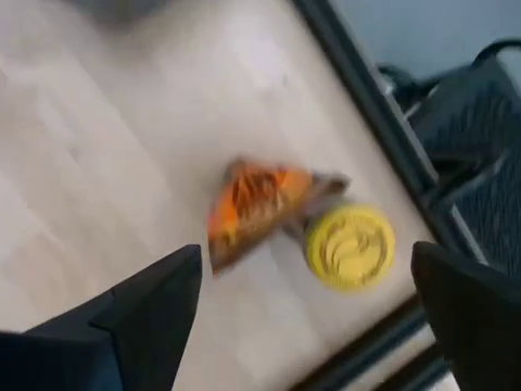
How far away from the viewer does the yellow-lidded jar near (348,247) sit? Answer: Its depth is about 18.8 cm.
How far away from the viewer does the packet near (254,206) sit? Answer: Its depth is about 20.9 cm.
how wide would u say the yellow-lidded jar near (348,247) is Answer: It's about 4.9 cm across.
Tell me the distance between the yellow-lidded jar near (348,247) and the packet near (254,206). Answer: Approximately 5.9 cm.
